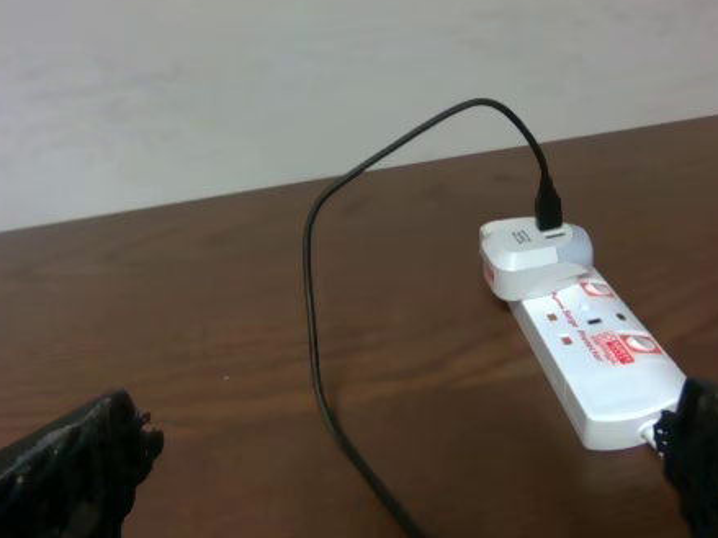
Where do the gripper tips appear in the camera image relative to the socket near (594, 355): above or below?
below
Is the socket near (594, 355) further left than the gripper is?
nope
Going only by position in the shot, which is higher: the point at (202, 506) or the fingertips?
the fingertips
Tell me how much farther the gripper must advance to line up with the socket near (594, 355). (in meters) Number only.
0.171
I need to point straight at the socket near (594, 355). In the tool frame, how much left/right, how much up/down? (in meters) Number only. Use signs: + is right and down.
[0.110, 0.109]
